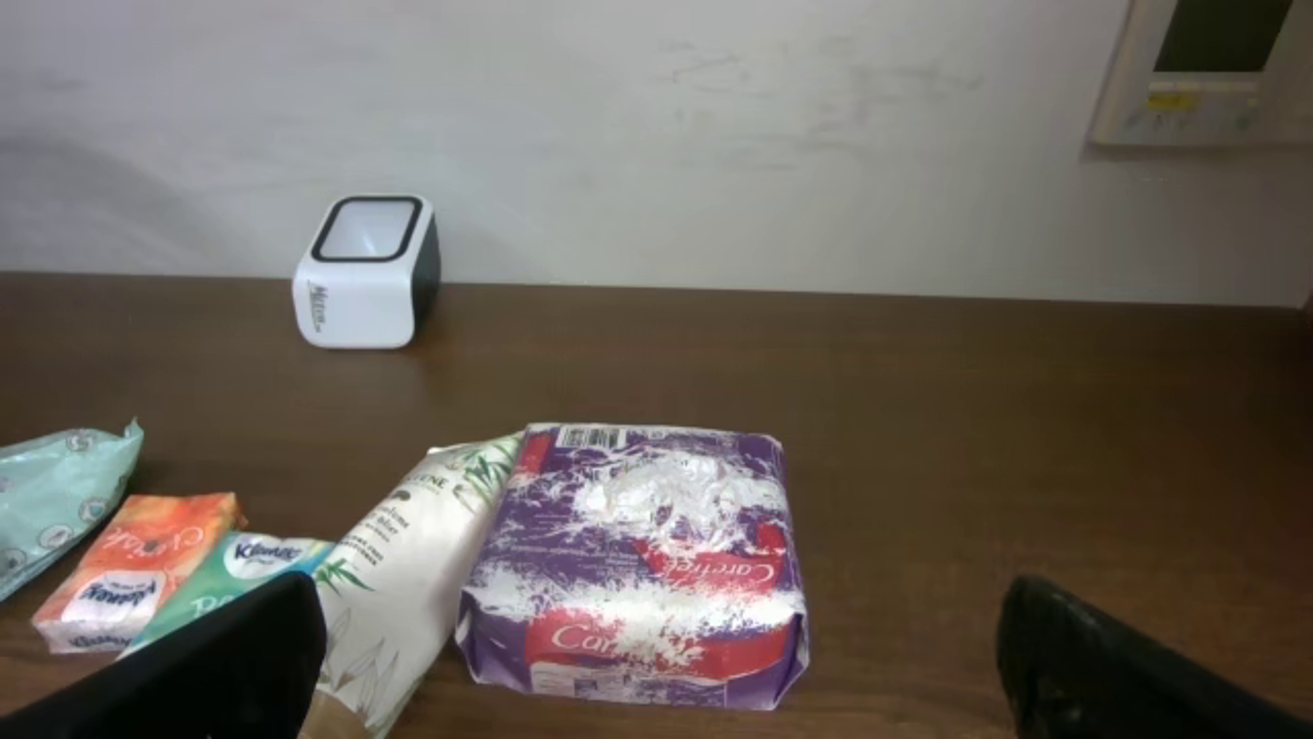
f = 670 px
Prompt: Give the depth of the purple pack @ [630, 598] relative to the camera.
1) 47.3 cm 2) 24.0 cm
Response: 2

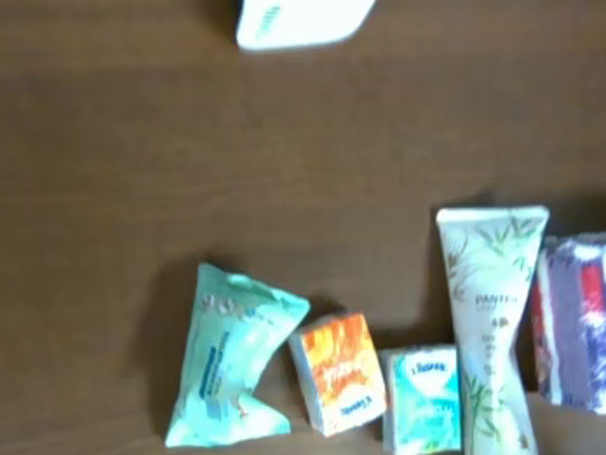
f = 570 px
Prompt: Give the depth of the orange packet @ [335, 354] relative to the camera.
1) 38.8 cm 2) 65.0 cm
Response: 1

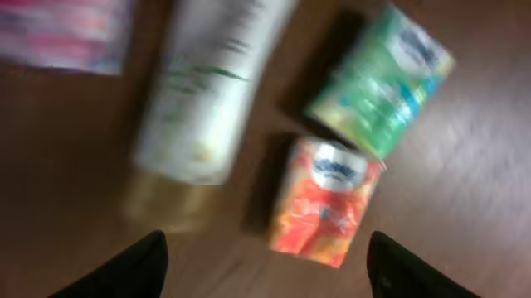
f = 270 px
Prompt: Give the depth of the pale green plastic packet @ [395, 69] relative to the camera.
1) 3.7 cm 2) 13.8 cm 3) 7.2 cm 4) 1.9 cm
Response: 2

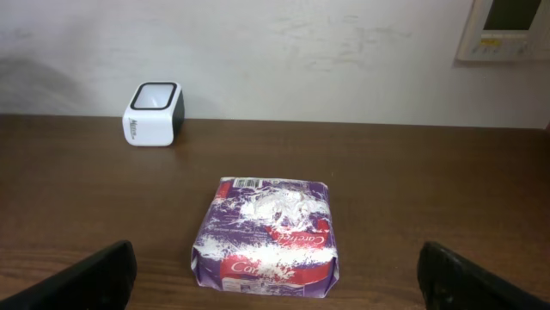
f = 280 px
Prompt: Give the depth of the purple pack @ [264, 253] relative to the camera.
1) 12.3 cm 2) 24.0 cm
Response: 2

